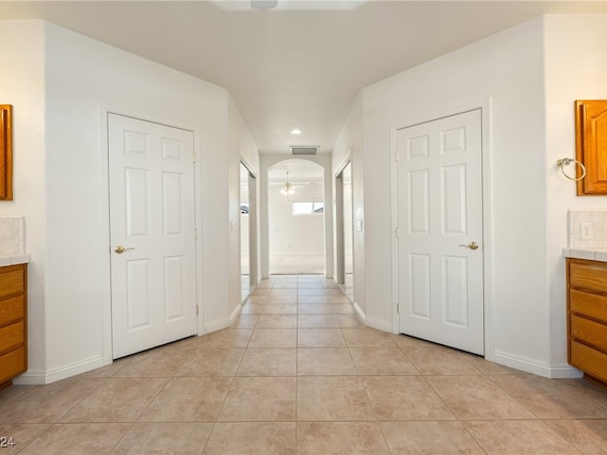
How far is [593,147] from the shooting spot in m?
2.20

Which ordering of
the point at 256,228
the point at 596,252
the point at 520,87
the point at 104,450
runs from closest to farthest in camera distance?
the point at 104,450
the point at 596,252
the point at 520,87
the point at 256,228

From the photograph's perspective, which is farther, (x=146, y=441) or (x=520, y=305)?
(x=520, y=305)

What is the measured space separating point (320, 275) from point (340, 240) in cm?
138

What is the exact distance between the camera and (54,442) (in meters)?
1.55

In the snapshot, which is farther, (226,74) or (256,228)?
(256,228)

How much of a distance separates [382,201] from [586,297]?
1.69 m

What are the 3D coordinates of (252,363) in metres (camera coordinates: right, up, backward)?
(-0.42, -1.11, -2.44)

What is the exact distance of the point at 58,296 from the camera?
7.19 feet

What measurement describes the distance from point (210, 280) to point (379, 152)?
221 cm

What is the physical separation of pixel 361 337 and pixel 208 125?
2675 mm

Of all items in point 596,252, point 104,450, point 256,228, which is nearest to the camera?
point 104,450

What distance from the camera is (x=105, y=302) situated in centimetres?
243

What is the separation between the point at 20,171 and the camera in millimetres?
2130

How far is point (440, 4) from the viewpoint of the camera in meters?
2.10

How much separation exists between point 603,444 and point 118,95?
391 centimetres

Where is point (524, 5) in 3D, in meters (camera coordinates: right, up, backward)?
(1.52, 1.53, -2.13)

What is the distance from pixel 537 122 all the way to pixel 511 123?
0.16 meters

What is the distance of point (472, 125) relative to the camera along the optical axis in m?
2.57

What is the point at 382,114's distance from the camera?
315 centimetres

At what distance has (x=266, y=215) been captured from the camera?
20.4ft

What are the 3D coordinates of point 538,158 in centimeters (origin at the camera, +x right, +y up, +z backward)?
(171, 51, -226)

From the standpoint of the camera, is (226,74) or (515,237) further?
(226,74)
